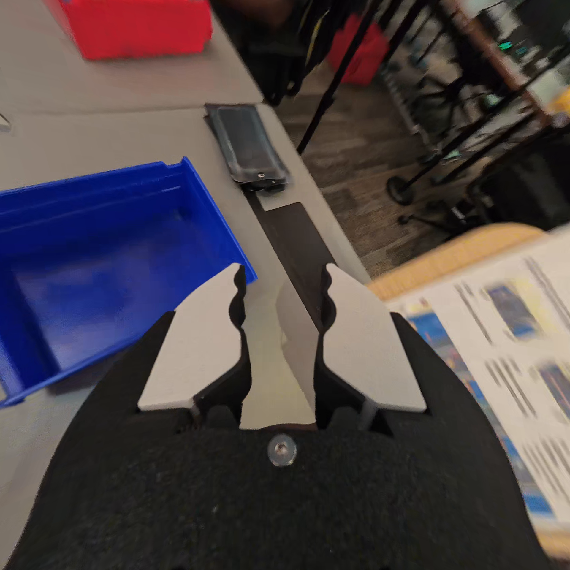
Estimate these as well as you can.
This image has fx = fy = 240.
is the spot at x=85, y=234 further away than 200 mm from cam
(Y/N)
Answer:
Y
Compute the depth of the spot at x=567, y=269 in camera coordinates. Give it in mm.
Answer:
Around 209 mm
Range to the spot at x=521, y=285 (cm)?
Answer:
Around 22.6 cm
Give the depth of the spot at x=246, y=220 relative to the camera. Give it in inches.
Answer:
Around 18.6 in
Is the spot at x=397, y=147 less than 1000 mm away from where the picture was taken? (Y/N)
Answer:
N
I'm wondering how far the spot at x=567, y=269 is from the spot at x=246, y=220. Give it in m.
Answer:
Around 0.431 m
